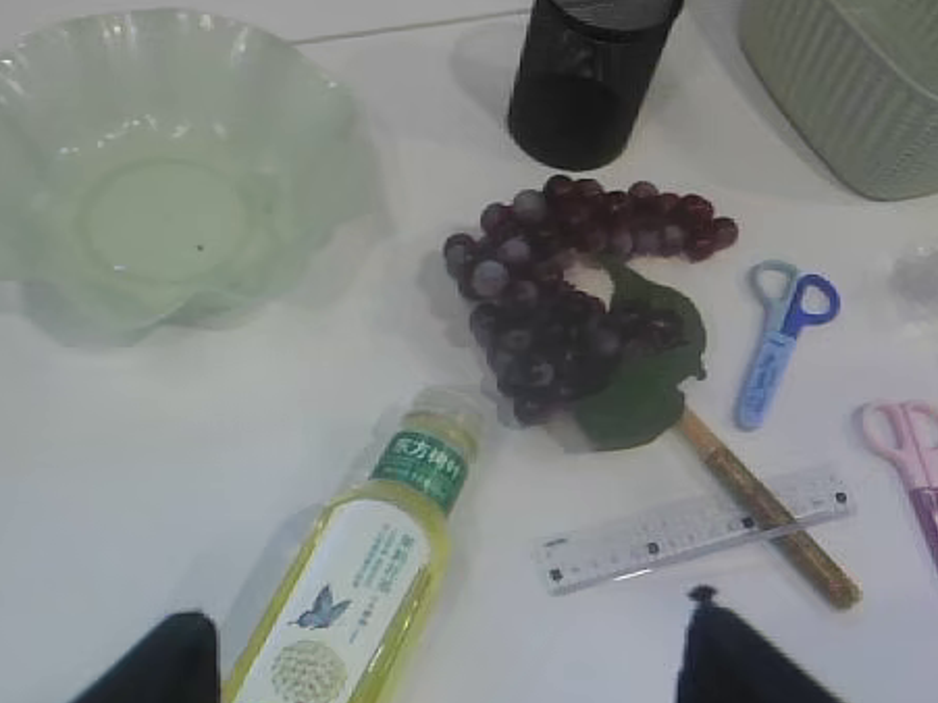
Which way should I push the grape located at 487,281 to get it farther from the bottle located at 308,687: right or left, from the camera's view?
Right
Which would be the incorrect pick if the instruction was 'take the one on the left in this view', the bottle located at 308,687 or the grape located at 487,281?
The grape
